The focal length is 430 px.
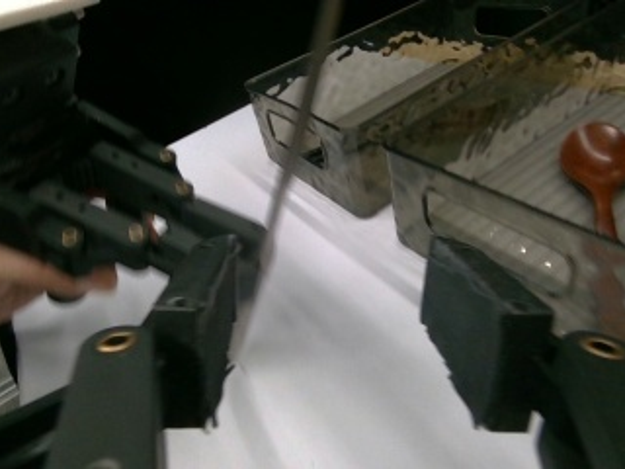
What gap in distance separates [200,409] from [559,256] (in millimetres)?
176

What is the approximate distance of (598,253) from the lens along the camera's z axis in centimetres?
16.7

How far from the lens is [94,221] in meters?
0.156

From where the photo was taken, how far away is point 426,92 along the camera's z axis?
29.2 centimetres

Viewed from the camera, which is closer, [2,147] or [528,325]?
[528,325]

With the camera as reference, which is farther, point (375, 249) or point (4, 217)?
point (375, 249)

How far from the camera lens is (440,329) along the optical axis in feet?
0.320

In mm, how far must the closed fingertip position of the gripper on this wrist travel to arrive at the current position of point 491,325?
47

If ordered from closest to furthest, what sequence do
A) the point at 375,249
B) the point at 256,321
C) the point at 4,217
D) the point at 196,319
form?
the point at 196,319 → the point at 4,217 → the point at 256,321 → the point at 375,249

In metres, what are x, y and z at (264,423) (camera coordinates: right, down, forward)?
(-0.025, 0.098, 0.218)

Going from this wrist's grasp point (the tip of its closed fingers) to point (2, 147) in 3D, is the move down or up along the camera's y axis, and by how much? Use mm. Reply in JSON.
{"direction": "up", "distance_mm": 42}

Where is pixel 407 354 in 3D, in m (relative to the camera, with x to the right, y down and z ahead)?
(0.050, 0.064, 0.229)

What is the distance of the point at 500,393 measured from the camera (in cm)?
7.7

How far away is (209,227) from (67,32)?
10.4 cm

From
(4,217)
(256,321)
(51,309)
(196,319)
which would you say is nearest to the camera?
(196,319)

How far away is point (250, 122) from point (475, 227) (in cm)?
34.7

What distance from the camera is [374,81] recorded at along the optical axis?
458 mm

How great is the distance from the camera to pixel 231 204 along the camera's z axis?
1.248ft

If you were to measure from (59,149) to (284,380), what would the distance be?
0.161m

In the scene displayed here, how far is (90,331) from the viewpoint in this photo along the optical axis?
0.300m

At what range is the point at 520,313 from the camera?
0.238ft

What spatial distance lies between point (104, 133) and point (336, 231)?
0.174 metres

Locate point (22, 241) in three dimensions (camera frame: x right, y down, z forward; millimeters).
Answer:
(-112, 3, 156)

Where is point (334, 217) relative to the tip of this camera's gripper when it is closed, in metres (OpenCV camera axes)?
(0.014, -0.019, 0.218)

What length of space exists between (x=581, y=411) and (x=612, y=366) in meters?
0.011

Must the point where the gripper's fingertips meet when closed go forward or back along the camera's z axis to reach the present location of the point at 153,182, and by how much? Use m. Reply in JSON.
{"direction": "forward", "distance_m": 0.072}

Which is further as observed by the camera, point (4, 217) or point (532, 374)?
point (4, 217)
